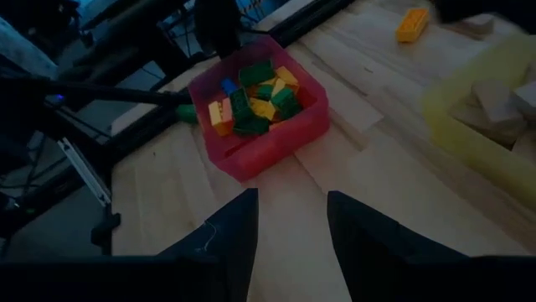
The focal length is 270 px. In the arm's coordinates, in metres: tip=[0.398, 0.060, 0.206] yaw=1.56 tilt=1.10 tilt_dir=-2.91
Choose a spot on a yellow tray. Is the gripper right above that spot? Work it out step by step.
Yellow tray: pixel (501, 63)
Where the gripper would land: (378, 300)
Gap right in the image ≈ 0.202 m
Gap up in the image ≈ 0.234 m
Image right, in the arm's axes = (cos(yaw), sin(yaw)) = (cos(1.56), sin(1.56)) = (0.011, 1.000)
Image up, in the arm's axes = (-sin(yaw), cos(yaw)) = (-1.000, 0.011)
Move = gap right × image right + gap up × image up = 0.202 × (0.011, 1.000) + 0.234 × (-1.000, 0.011) = (-0.232, 0.205) m
New position = tip + move = (0.398, 0.060) + (-0.232, 0.205) = (0.166, 0.265) m
Distance to move = √((-0.232)² + 0.205²) = 0.310 m
Lined up (within 0.02 m)? 0.310 ≥ 0.02, so no
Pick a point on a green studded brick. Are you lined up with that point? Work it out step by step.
Green studded brick: pixel (257, 72)
Where the gripper would land: (378, 300)
Gap right in the image ≈ -0.112 m
Gap up in the image ≈ 0.361 m
Image right, in the arm's axes = (cos(yaw), sin(yaw)) = (cos(1.56), sin(1.56)) = (0.011, 1.000)
Image up, in the arm's axes = (-sin(yaw), cos(yaw)) = (-1.000, 0.011)
Move = gap right × image right + gap up × image up = -0.112 × (0.011, 1.000) + 0.361 × (-1.000, 0.011) = (-0.362, -0.108) m
New position = tip + move = (0.398, 0.060) + (-0.362, -0.108) = (0.036, -0.048) m
Distance to move = √((-0.362)² + (-0.108)²) = 0.378 m
Lined up (within 0.02 m)? 0.378 ≥ 0.02, so no
